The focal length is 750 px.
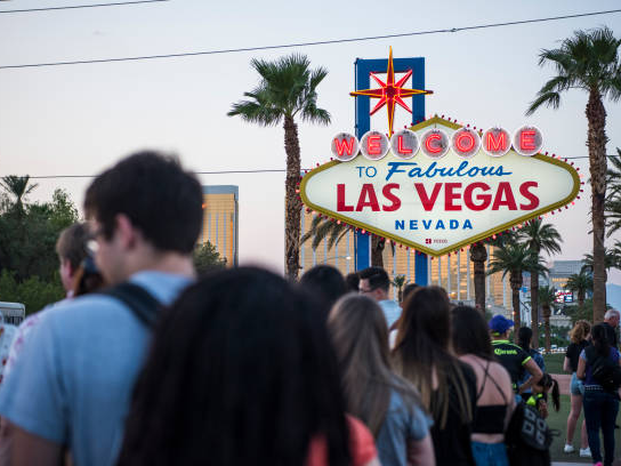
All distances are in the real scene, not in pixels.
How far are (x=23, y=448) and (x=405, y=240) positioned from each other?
597 inches

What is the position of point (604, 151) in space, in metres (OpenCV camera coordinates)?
(8.93, -2.48, 22.76)

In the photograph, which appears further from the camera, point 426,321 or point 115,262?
point 426,321

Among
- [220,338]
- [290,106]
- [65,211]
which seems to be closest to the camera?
[220,338]

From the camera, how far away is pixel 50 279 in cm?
4776

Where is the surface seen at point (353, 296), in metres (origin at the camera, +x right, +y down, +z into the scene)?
(0.19, 0.27, 3.25)

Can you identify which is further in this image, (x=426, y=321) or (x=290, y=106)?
(x=290, y=106)

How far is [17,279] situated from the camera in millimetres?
48149

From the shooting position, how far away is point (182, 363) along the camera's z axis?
1.34m

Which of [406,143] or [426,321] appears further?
[406,143]

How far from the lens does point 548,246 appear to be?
172 feet

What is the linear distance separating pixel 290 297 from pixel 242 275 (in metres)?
0.11

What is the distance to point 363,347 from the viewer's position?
3.10 m

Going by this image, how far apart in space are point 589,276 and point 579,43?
2170 inches

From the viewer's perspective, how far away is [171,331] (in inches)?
53.8

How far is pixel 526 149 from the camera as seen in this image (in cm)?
1631

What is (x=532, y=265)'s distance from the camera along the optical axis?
5318cm

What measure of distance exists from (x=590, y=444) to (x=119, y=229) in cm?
835

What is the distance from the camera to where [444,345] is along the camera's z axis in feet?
13.5

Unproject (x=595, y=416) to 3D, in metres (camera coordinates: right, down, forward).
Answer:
(3.43, 2.21, 9.02)

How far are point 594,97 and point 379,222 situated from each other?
1024 cm

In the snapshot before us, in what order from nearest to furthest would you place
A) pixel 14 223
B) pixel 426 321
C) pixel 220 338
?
pixel 220 338, pixel 426 321, pixel 14 223

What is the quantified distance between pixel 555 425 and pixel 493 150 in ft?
19.6
